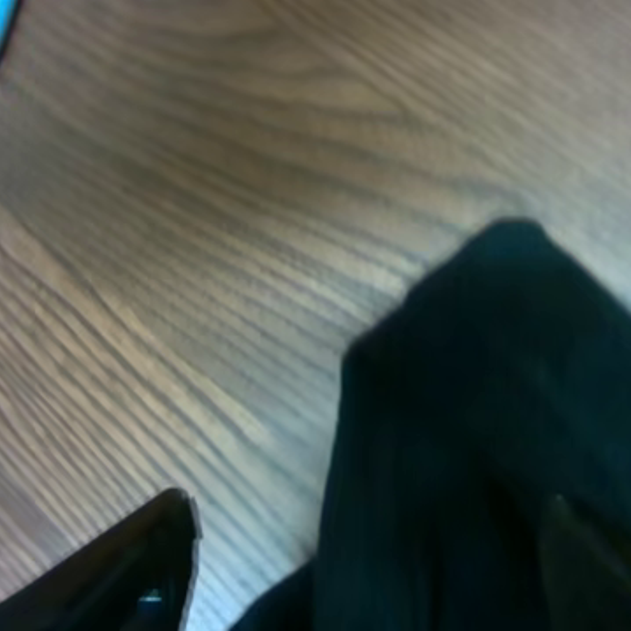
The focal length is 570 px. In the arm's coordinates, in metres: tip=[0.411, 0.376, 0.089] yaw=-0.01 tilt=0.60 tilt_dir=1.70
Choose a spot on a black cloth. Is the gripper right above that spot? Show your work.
Black cloth: at (519, 401)
Where the gripper would land: (394, 466)
Offset right in the picture ≈ 0.041 m
Offset up in the picture ≈ 0.021 m
Picture right, in the arm's axes = (cos(yaw), sin(yaw)) = (cos(-0.01), sin(-0.01)) = (1.000, -0.010)
Picture up, in the arm's axes = (-sin(yaw), cos(yaw)) = (0.010, 1.000)
Move = offset right × picture right + offset up × picture up = 0.041 × (1.000, -0.010) + 0.021 × (0.010, 1.000) = (0.041, 0.021) m
Target = tip + move = (0.411, 0.376) + (0.041, 0.021) = (0.452, 0.397) m
Length of the move = √(0.041² + 0.021²) = 0.046 m
Lined up (within 0.02 m)? 0.046 ≥ 0.02, so no
